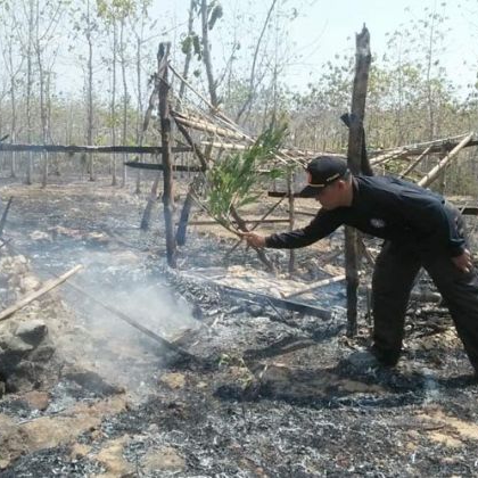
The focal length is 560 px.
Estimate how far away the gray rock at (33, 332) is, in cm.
379.5
